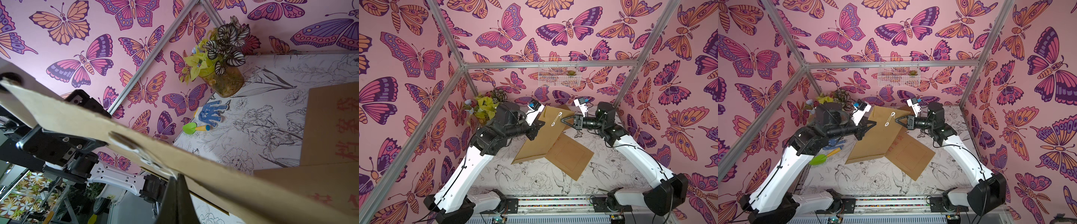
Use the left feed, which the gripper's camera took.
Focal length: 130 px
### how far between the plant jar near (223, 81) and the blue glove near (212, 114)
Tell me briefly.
16.4 centimetres or so.

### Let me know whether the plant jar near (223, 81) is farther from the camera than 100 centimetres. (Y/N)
N

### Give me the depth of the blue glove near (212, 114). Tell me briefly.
It's 65.1 centimetres away.

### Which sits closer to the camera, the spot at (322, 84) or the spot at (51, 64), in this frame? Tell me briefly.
Closer: the spot at (322, 84)

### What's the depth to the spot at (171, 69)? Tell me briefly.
Roughly 71.1 centimetres.

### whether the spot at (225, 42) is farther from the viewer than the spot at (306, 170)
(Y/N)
Y

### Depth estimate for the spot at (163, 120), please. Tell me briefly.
Its depth is about 79.9 centimetres.

